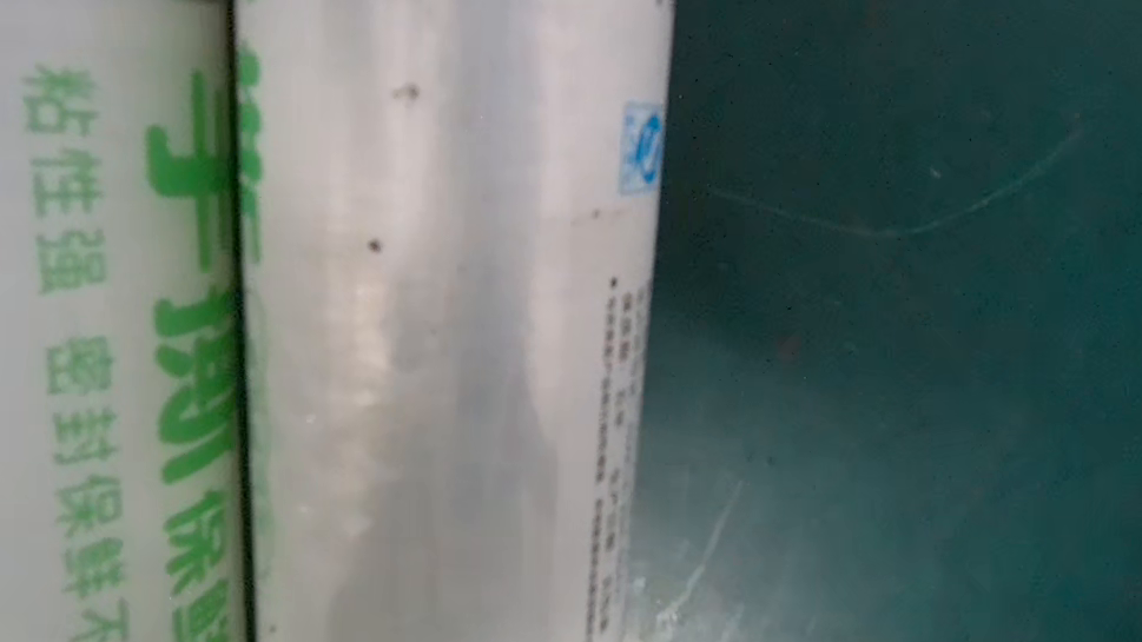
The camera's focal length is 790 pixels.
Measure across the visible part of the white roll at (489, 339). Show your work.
Physical span ≈ 4.2 cm
Edges: (249, 339), (642, 339)
Span in pixels = 642 − 249 = 393 px
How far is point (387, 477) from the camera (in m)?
0.081
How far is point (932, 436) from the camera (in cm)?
13.5
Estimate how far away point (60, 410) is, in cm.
7.8
